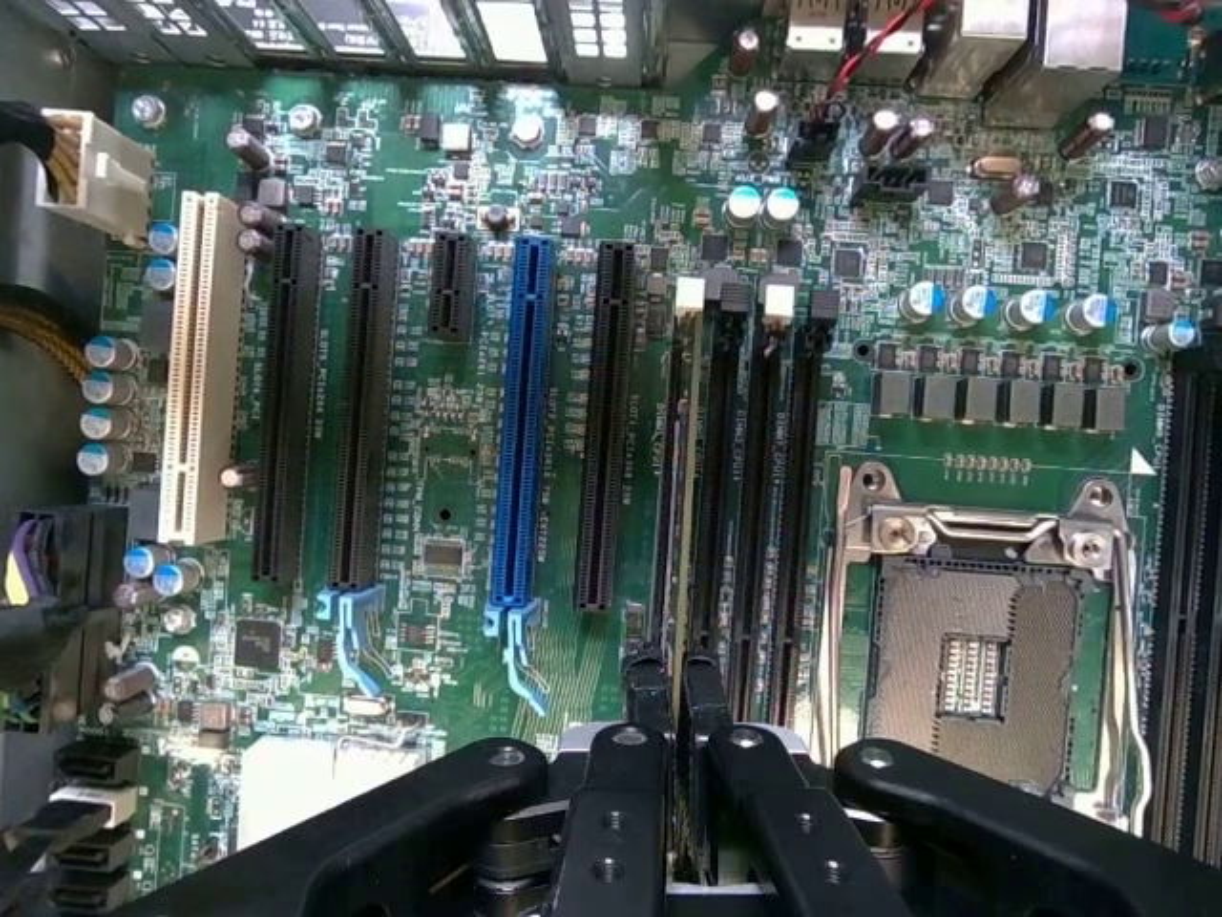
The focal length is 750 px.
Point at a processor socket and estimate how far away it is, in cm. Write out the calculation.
Position in the image: (965, 660)
Edge pixels: (824, 601), (1134, 656)
Size in pixels = sqrt((1134 - 824)^2 + (656 - 601)^2) = 315 px
Real size: about 7.6 cm
Depth = focal length * real size / size in pixels = 750 * 7.6 / 315 = 18.1 cm
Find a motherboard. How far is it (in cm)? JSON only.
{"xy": [438, 518], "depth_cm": 19.2}
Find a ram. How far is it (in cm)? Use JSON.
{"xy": [684, 478], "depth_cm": 18.7}
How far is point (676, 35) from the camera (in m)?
0.187
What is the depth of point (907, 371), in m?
0.186
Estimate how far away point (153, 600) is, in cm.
19.0
